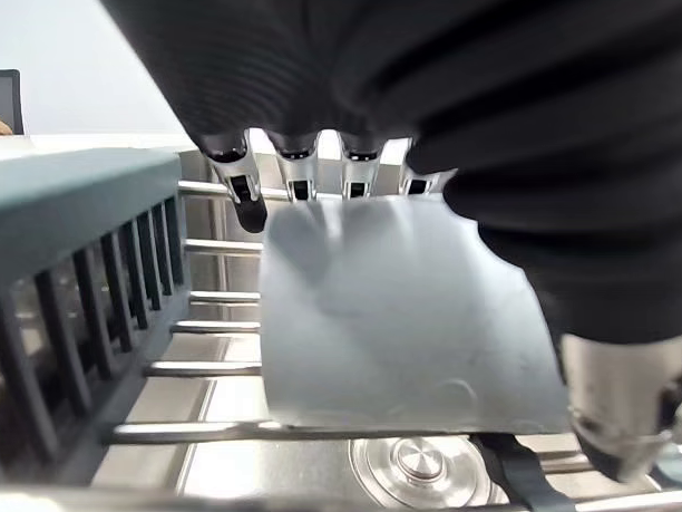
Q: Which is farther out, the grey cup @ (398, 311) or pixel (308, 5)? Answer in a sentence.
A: Depth comparison of the grey cup @ (398, 311) and pixel (308, 5): the farther is the grey cup @ (398, 311).
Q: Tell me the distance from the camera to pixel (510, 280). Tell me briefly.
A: The scene depth at pixel (510, 280) is 4.1 inches.
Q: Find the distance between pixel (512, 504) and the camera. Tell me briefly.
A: The distance from the camera to pixel (512, 504) is 2.9 inches.
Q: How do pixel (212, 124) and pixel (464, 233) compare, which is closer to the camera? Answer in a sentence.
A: In this photo, of pixel (212, 124) and pixel (464, 233), the one closer to the camera is pixel (212, 124).
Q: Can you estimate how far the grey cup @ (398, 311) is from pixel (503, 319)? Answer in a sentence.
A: The direct distance between pixel (503, 319) and the grey cup @ (398, 311) works out to 1.3 inches.
